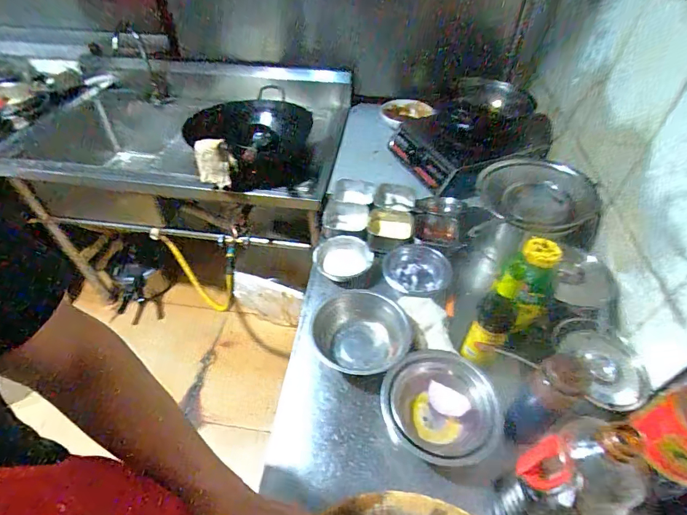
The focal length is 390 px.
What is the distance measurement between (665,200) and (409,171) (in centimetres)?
68.8

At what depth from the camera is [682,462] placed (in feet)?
1.460

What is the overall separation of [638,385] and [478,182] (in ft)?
1.845

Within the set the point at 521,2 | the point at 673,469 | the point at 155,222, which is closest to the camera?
the point at 673,469

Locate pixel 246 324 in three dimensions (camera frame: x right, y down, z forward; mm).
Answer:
(-483, 337, 1936)

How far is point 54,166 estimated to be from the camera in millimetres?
1341

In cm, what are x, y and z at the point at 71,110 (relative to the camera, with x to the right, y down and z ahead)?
(-137.8, -74.5, 195.8)

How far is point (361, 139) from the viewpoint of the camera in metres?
1.431

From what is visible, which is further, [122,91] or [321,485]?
[122,91]

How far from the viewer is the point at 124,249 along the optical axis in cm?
194.1

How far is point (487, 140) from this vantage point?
3.832 feet

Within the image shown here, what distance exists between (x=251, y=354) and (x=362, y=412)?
118.4 centimetres

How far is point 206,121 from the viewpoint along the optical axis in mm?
1589

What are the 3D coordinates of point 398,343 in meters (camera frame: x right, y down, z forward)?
(0.109, 0.169, 0.762)

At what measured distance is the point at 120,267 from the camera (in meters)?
1.953

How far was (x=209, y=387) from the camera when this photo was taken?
5.637ft

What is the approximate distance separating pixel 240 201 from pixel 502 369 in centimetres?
87.5

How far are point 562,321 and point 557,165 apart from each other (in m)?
0.413

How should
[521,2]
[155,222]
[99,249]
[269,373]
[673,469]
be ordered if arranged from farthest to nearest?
[99,249] → [269,373] → [155,222] → [521,2] → [673,469]

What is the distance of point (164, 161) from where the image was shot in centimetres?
135.0

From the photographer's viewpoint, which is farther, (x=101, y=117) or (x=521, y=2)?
(x=101, y=117)

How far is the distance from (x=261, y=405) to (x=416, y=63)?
56.65 inches

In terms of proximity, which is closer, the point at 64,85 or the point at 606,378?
the point at 606,378
